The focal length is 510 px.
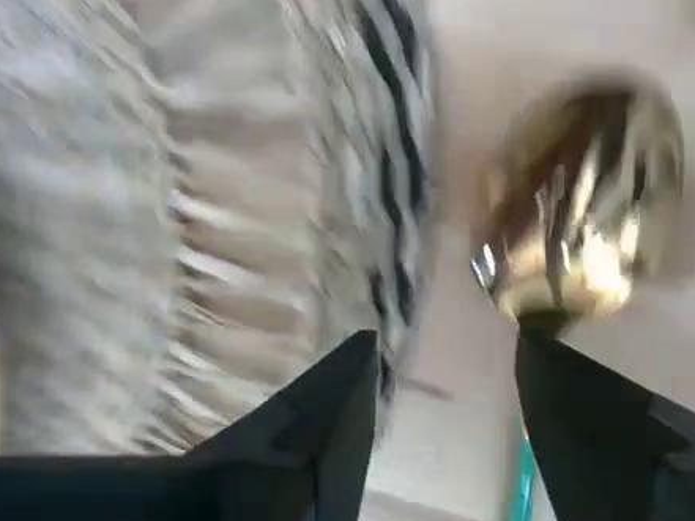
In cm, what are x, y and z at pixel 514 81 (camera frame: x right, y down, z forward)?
(3.7, -3.9, 10.8)

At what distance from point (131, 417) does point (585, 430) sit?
0.140m

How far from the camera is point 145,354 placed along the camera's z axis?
0.508 feet

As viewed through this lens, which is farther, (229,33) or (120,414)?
(120,414)

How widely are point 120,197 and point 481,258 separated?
0.094m

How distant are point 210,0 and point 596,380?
111 millimetres

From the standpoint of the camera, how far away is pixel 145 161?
0.133m

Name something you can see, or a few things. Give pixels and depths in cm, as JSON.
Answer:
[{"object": "spoon", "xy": [582, 227], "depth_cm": 10.5}]

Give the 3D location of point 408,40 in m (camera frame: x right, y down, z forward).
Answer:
(0.014, -0.048, 0.110)

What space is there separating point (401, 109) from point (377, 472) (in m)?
0.107

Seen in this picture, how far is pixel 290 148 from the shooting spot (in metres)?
0.123

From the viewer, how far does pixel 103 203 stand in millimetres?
140

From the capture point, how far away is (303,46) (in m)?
0.114

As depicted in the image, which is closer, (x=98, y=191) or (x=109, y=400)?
(x=98, y=191)

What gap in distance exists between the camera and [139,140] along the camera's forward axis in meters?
0.132

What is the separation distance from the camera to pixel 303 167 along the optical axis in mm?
123

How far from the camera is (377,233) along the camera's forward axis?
125mm

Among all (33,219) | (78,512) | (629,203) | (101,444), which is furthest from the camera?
(101,444)
